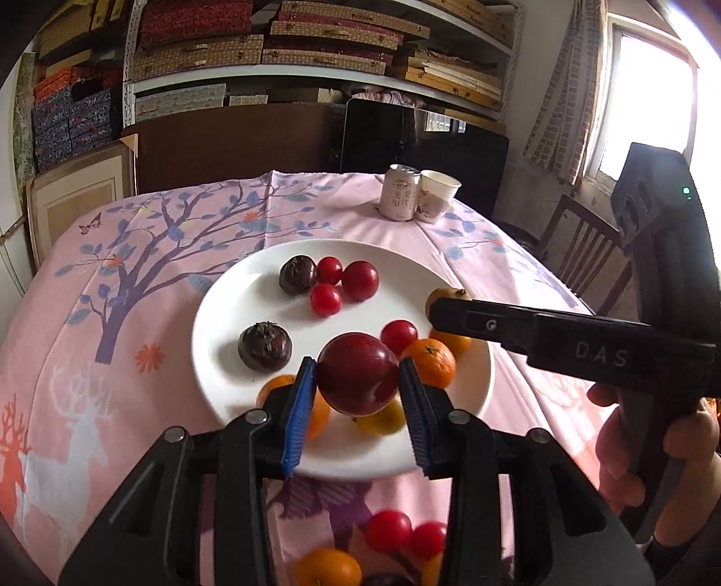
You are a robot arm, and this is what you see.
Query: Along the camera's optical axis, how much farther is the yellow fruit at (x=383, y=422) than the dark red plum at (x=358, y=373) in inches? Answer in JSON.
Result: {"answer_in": 1.8}
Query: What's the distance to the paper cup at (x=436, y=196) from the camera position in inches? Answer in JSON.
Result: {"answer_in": 17.6}
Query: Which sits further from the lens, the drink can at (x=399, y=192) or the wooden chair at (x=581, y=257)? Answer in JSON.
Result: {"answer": "wooden chair"}
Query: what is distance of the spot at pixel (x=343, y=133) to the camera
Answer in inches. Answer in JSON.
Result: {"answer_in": 38.9}
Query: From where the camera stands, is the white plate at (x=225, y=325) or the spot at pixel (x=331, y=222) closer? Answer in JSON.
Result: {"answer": "white plate at (x=225, y=325)"}
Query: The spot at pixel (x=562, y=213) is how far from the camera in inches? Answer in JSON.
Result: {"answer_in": 27.7}
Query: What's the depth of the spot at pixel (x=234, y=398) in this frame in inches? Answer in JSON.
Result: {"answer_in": 6.8}
